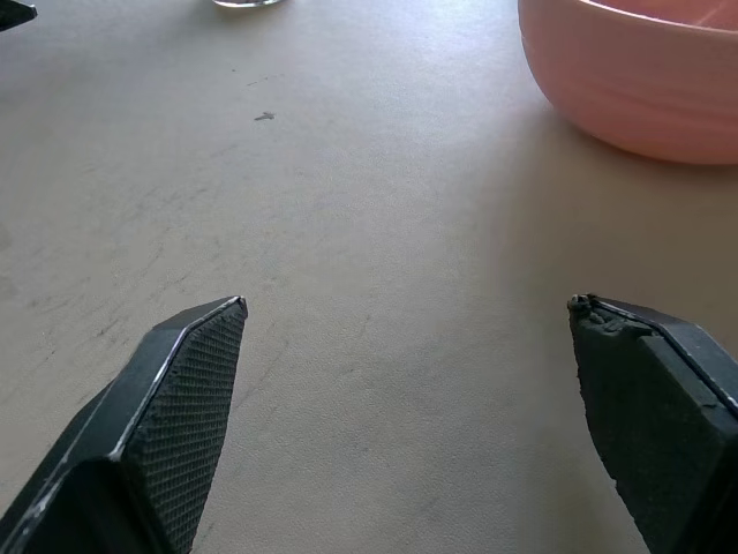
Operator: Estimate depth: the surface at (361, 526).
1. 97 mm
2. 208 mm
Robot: 1
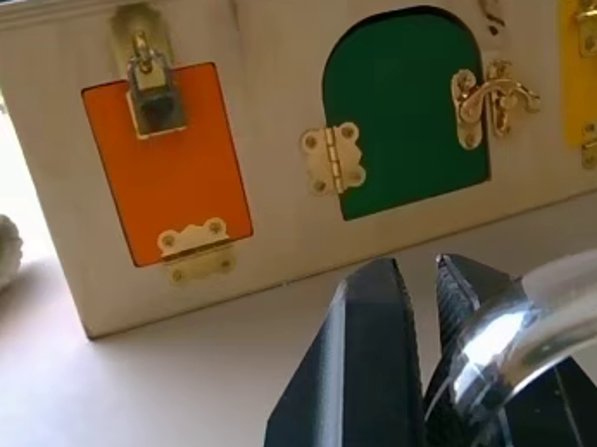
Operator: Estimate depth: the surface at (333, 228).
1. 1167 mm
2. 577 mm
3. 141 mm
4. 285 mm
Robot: 4
